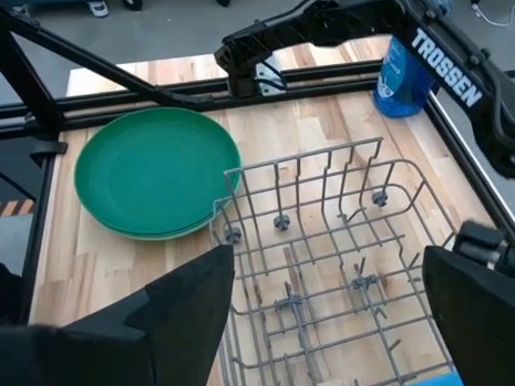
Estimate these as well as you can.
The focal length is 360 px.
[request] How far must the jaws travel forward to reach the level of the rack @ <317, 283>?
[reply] Approx. 35.4 centimetres
